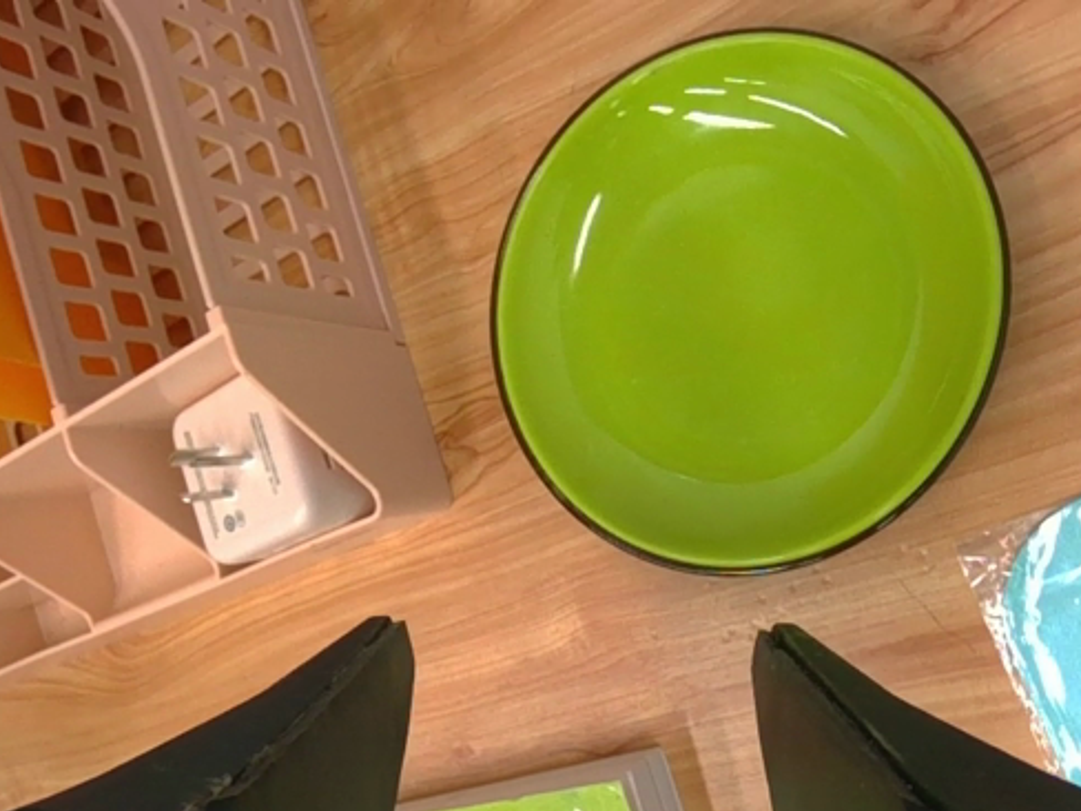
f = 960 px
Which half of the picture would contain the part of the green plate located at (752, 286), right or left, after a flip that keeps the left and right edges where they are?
Right.
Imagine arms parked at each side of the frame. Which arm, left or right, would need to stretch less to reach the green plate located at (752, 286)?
Right.
